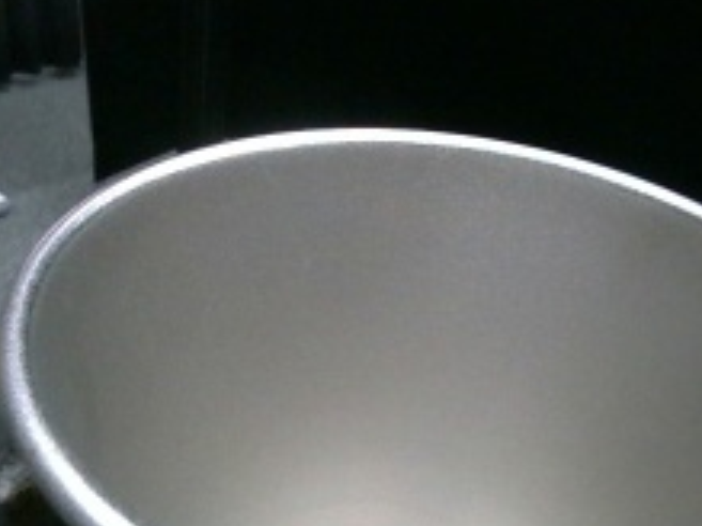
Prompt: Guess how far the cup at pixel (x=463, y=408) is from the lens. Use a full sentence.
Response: From the look of it, the cup at pixel (x=463, y=408) is 10.5 cm from the camera.

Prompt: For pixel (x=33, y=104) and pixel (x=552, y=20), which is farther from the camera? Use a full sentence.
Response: Of the two, pixel (x=33, y=104) and pixel (x=552, y=20), the farther is pixel (x=33, y=104).

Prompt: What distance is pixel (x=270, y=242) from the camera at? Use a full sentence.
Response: The range from the camera to pixel (x=270, y=242) is 9.0 cm.

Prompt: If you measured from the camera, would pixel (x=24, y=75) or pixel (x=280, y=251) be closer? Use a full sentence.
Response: In the depth comparison of pixel (x=24, y=75) and pixel (x=280, y=251), the closer one is pixel (x=280, y=251).

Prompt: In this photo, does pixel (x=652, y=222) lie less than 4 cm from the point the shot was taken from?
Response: no

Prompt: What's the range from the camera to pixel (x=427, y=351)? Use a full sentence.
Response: From the look of it, pixel (x=427, y=351) is 10.2 cm from the camera.

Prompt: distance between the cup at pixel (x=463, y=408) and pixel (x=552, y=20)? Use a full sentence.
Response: The straight-line distance between the cup at pixel (x=463, y=408) and pixel (x=552, y=20) is 80.1 cm.

